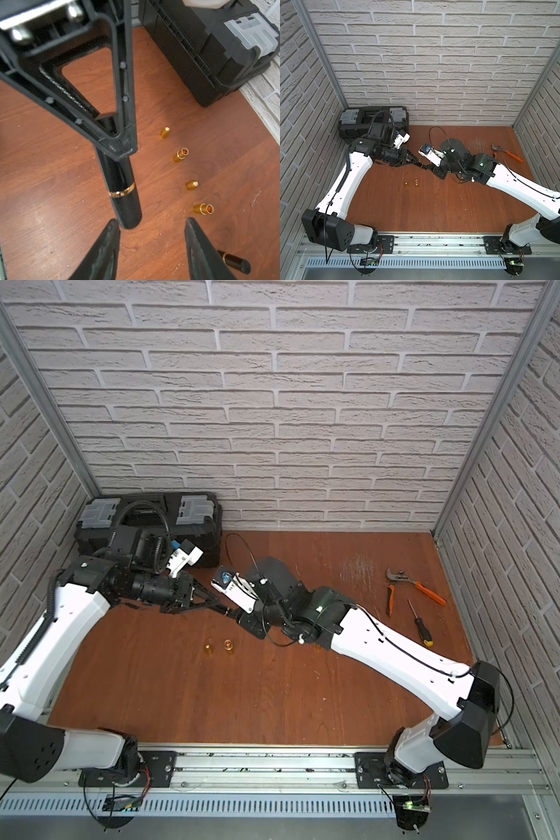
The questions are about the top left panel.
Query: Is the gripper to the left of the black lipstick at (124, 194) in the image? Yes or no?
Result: No.
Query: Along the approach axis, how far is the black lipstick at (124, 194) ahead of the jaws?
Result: About 2.2 centimetres.
